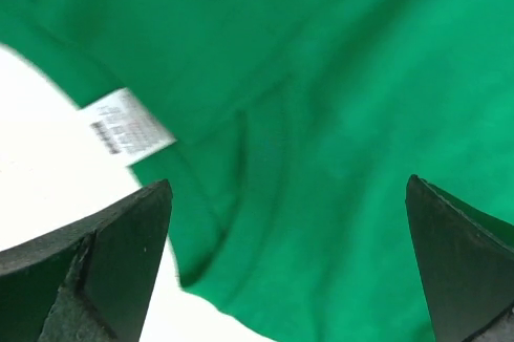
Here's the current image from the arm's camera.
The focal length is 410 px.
(1) What is the projected distance from the fingertips to the white care label at pixel (132,135) along the approach direction?
Solution: ~4 centimetres
(2) From the wrist camera view, is the white care label at pixel (132,135) on the gripper's left side? Answer yes or no.
Solution: yes
